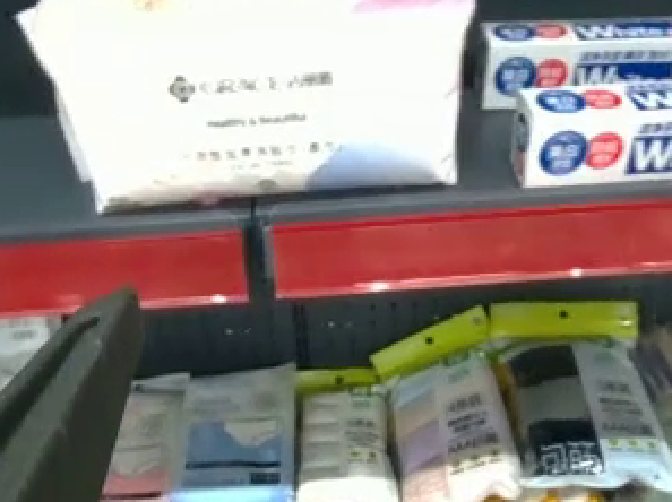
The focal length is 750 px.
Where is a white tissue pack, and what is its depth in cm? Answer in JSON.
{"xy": [252, 87], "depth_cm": 36.5}
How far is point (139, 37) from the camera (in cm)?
35.5
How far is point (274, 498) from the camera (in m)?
0.74
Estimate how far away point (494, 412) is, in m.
0.75
